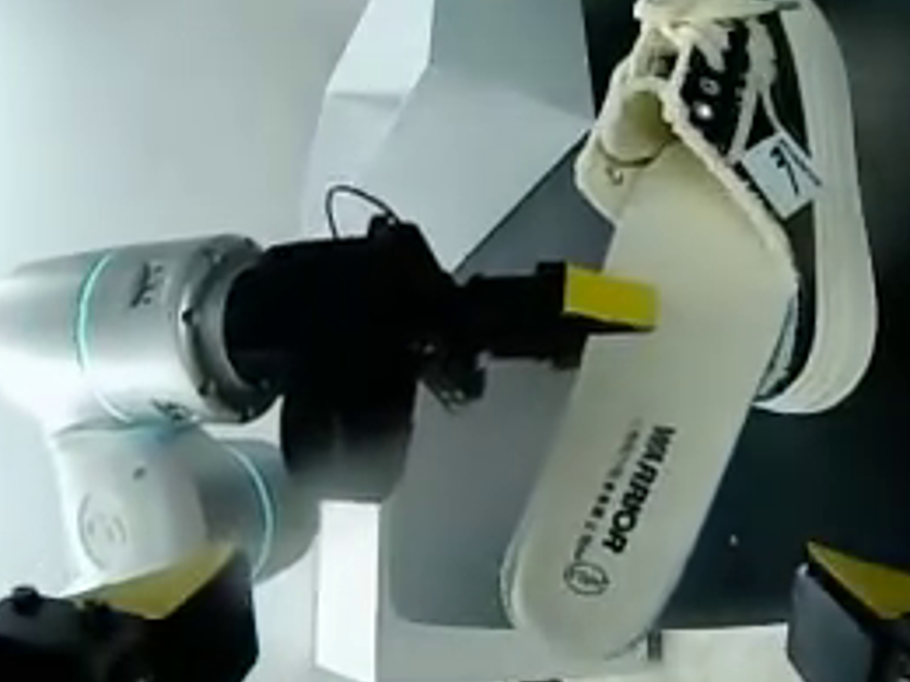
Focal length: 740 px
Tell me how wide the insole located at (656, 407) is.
About 67mm.
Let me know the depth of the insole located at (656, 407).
About 279mm.
